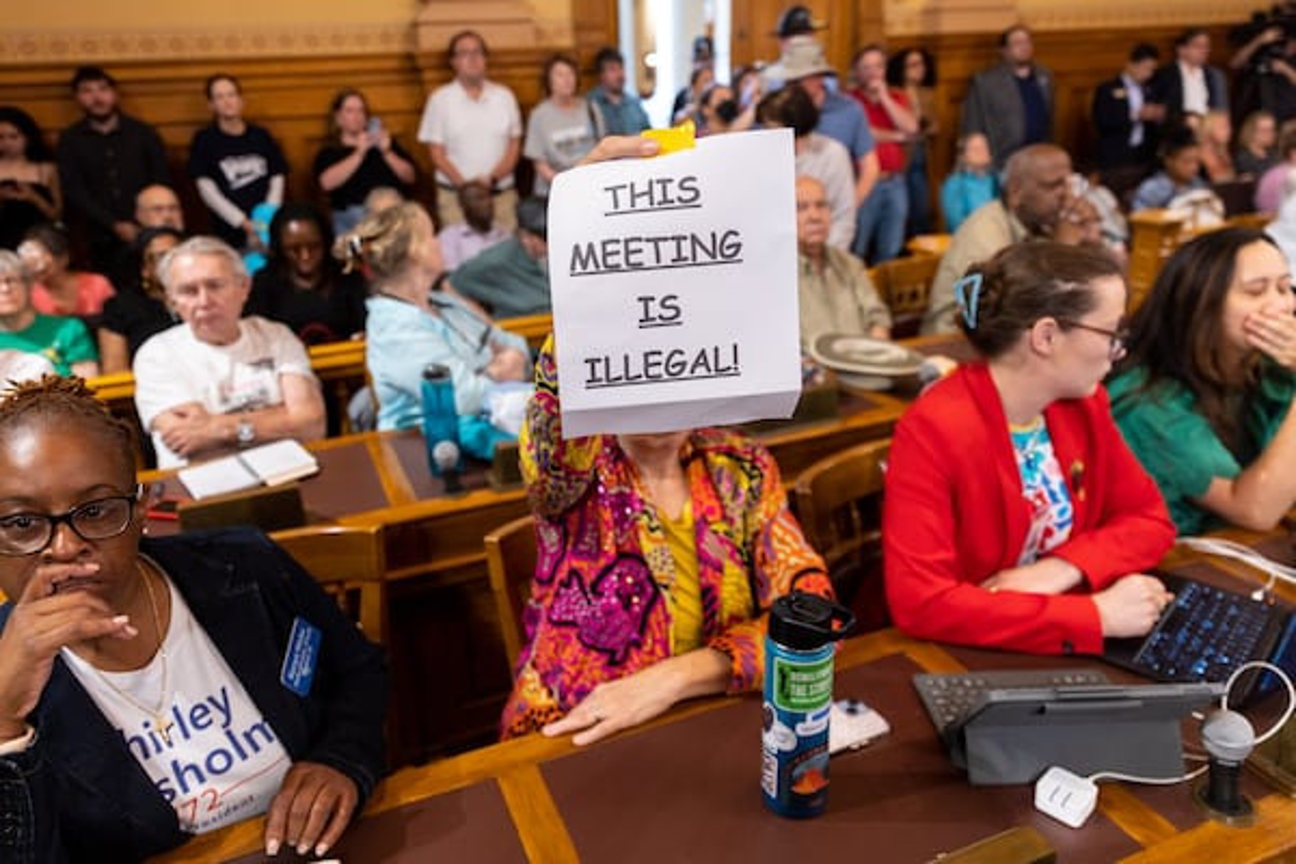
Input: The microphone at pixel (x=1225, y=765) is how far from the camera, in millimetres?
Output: 1555 millimetres
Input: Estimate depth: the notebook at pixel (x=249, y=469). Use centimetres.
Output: 264.5 centimetres
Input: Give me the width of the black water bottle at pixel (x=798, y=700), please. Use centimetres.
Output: 6.7 centimetres
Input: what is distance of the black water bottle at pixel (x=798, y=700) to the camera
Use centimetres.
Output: 150.2 centimetres
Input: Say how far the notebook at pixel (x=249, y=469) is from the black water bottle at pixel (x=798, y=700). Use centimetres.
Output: 145.6 centimetres
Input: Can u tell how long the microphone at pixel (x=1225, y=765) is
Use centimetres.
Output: 11.7 centimetres
